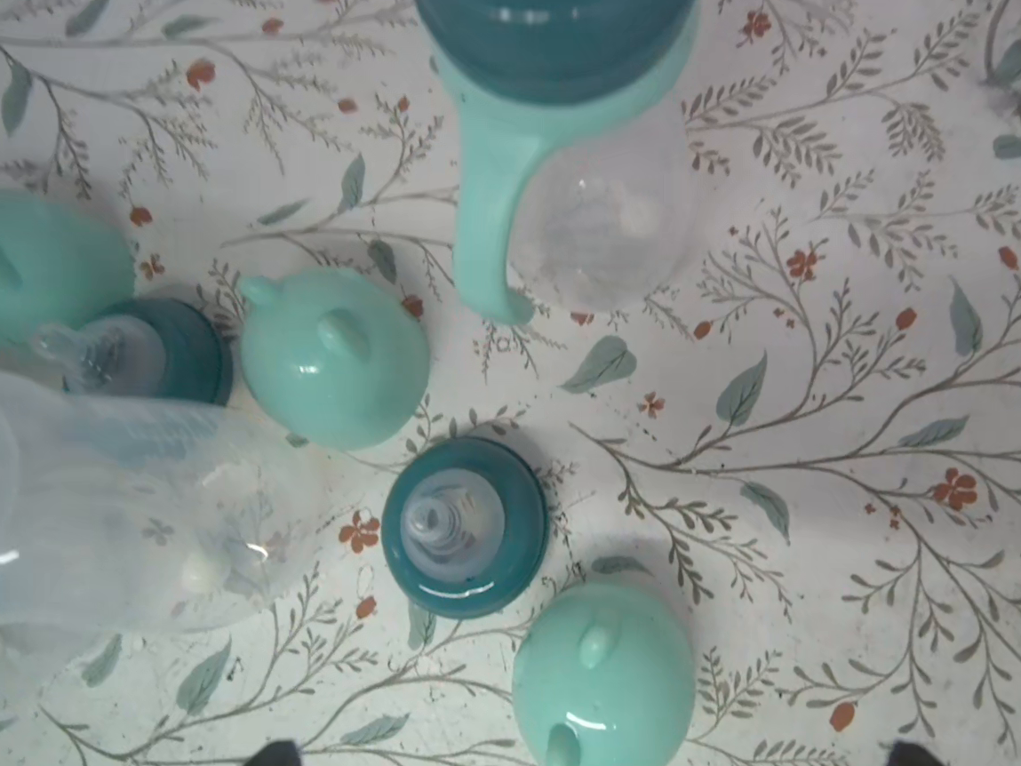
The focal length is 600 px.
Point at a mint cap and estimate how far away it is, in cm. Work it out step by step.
Position in the image: (603, 684)
Opposite edges: (512, 685), (696, 685)
Apparent size = 696 - 512 = 184 px
Real size ~ 6.2 cm
Depth = focal length * real size / apparent size = 600 * 6.2 / 184 = 20.2 cm
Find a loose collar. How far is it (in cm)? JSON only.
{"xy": [465, 523], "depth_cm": 22.5}
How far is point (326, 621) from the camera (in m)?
0.248
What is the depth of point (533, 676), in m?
0.197
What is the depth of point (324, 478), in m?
0.259
